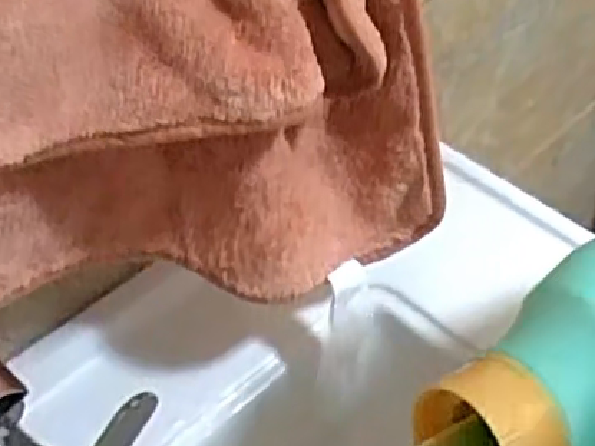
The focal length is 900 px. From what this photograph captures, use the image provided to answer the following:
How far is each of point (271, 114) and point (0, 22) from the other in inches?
4.58

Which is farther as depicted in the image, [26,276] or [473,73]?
[473,73]

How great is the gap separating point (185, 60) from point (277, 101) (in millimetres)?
43

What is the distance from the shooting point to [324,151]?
54.9 centimetres

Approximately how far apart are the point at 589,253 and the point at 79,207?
283 millimetres

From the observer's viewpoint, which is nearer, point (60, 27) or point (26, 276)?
point (60, 27)

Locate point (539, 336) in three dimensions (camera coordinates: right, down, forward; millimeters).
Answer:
(96, 45, 355)

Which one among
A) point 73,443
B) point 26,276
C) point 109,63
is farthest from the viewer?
point 73,443

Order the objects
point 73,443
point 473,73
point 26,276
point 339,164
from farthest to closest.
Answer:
point 473,73
point 73,443
point 339,164
point 26,276

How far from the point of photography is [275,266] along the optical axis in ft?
1.665

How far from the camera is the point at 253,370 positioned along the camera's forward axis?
0.616 meters

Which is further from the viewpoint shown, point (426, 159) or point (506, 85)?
point (506, 85)

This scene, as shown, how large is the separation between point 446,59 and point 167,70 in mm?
478

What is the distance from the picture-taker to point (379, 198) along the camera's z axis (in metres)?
0.549

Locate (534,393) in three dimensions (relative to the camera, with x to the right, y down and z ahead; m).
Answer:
(0.092, 0.066, 0.349)

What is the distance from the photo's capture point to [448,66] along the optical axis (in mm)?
825

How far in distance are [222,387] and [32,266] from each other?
0.178m

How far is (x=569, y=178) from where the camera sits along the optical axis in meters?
1.275

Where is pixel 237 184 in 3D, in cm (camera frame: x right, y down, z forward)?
(-3.1, -2.0, 47.2)

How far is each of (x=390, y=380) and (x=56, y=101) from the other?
1.098ft

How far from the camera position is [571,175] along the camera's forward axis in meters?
1.268

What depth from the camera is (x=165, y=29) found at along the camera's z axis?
0.376m

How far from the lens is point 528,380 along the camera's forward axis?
13.84 inches
